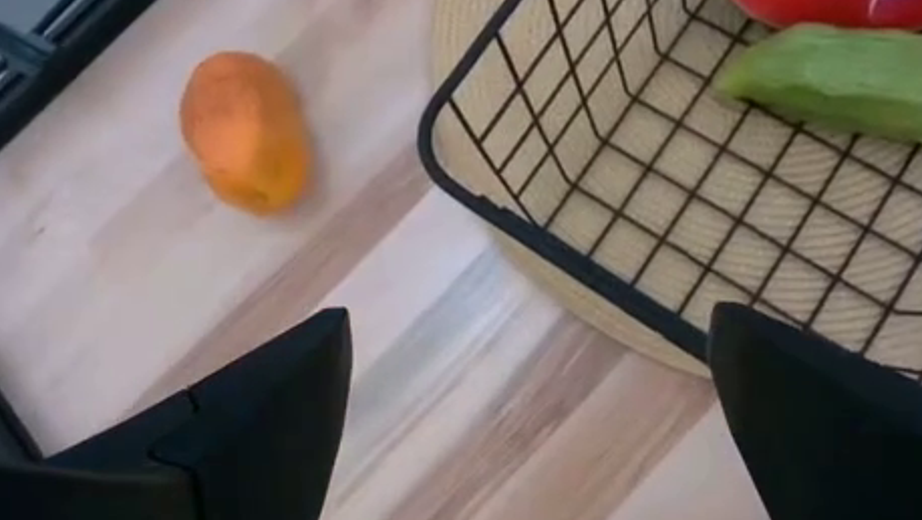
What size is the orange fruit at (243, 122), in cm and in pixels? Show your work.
Real size ≈ 8.8 cm
Opposite edges: (210, 56), (285, 207)
Apparent size = sqrt((285 - 210)^2 + (207 - 56)^2) = 169 px
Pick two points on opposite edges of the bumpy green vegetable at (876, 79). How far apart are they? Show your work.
Real size ≈ 4.6 cm
Opposite edges: (867, 134), (885, 31)
Apparent size = sqrt((885 - 867)^2 + (134 - 31)^2) = 105 px
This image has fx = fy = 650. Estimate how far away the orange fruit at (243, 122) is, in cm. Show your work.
Distance from the camera = focal length * real size / apparent size = 650 * 8.8 / 169 = 33.8 cm
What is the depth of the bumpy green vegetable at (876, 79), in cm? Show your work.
Distance from the camera = focal length * real size / apparent size = 650 * 4.6 / 105 = 28.5 cm
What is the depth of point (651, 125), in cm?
34.1
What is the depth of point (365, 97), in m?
0.374
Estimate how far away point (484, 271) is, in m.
0.338
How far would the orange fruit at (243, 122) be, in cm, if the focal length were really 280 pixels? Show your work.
Distance from the camera = focal length * real size / apparent size = 280 * 8.8 / 169 = 14.6 cm
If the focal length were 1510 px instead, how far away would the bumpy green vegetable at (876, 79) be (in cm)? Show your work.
Distance from the camera = focal length * real size / apparent size = 1510 * 4.6 / 105 = 66.2 cm
